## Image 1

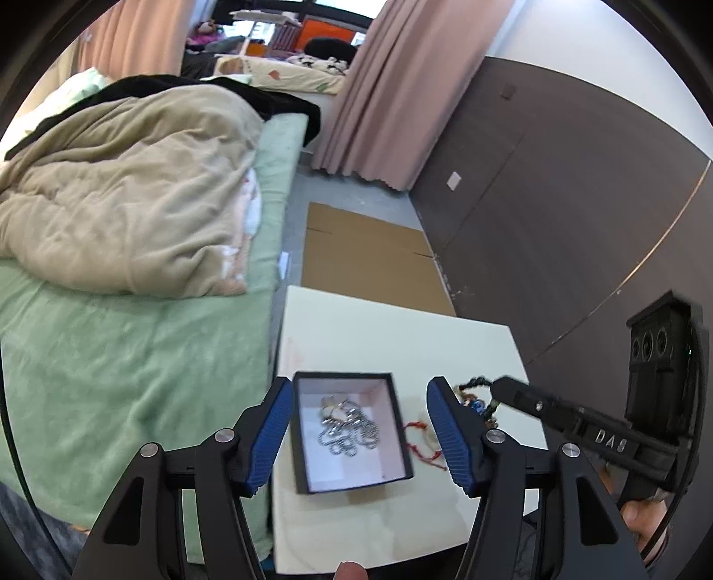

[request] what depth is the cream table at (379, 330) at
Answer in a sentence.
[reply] Relative to the camera, the cream table at (379, 330) sits at a depth of 398 mm.
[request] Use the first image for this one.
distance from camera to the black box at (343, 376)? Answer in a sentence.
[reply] The black box at (343, 376) has a depth from the camera of 274 mm.
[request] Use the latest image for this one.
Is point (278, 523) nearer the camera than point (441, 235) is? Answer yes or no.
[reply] Yes
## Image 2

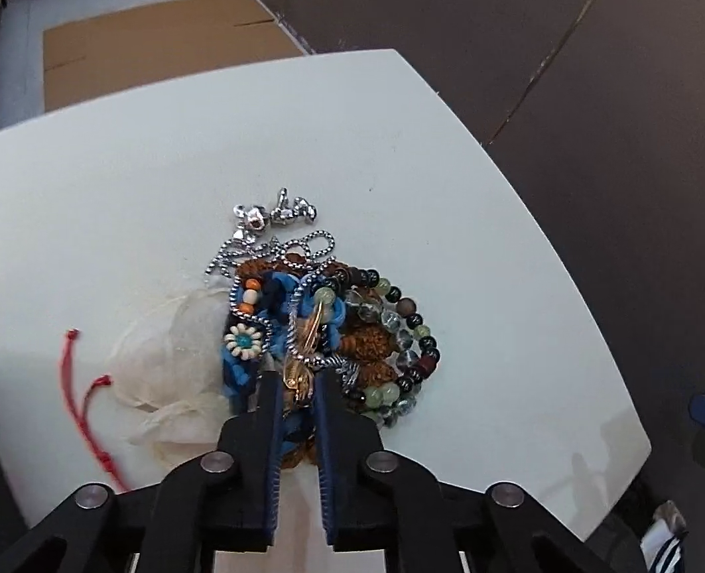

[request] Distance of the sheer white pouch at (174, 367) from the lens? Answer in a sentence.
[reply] From the viewpoint of this photo, the sheer white pouch at (174, 367) is 133 mm away.
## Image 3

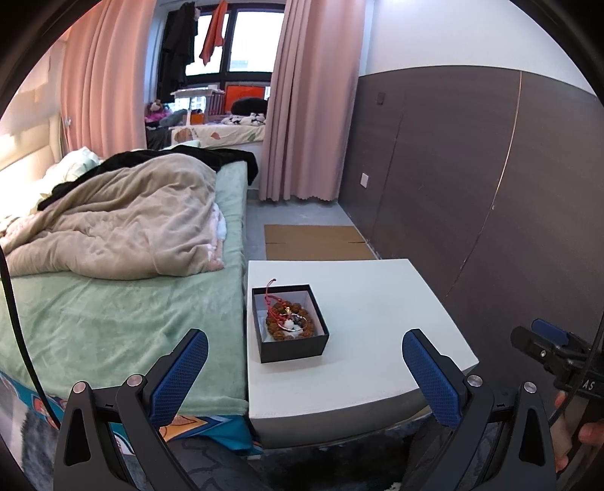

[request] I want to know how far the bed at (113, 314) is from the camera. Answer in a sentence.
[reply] From the viewpoint of this photo, the bed at (113, 314) is 346 mm away.
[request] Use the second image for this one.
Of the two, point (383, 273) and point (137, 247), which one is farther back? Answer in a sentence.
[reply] Between point (383, 273) and point (137, 247), the object deeper in the scene is point (383, 273).
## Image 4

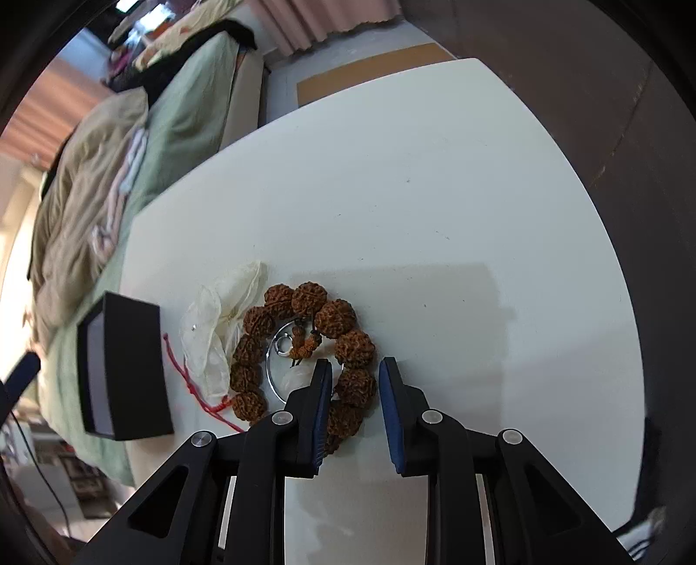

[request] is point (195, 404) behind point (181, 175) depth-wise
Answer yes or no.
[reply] No
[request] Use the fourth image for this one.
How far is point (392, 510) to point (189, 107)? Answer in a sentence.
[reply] The distance from point (392, 510) to point (189, 107) is 749 mm.
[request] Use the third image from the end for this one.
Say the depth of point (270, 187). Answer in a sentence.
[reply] Point (270, 187) is at a depth of 208 mm.
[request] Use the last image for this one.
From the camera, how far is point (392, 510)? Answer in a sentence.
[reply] The distance between the lens and point (392, 510) is 104 mm.
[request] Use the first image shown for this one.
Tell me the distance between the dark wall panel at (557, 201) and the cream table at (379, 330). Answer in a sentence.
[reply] The 3D distance between the dark wall panel at (557, 201) and the cream table at (379, 330) comes to 839 mm.
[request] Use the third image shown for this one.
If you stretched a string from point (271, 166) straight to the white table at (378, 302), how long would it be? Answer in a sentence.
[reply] distance from point (271, 166) to the white table at (378, 302) is roughly 1509 mm
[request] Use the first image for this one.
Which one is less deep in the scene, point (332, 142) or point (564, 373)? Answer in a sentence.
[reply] Of point (332, 142) and point (564, 373), the lower depth value goes to point (564, 373).
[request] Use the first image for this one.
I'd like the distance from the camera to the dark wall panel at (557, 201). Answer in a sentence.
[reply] The z-distance from the camera to the dark wall panel at (557, 201) is 714 mm.
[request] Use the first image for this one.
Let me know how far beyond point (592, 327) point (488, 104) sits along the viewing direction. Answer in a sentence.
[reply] Depth-wise, point (488, 104) exceeds point (592, 327) by 457 mm.
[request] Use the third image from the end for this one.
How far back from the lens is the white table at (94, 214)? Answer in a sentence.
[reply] The estimated depth of the white table at (94, 214) from the camera is 170 mm.
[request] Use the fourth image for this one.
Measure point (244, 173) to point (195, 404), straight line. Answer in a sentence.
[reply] From point (244, 173) to point (195, 404) it is 184 mm.
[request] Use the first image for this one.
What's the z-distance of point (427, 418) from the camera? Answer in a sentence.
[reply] Point (427, 418) has a depth from the camera of 336 mm.
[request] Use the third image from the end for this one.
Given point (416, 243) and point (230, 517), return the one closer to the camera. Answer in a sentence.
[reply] From the camera's viewpoint, the closer of point (416, 243) and point (230, 517) is point (230, 517).
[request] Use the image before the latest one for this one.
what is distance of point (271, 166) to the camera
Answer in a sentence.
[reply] Point (271, 166) appears at a camera distance of 1678 mm.
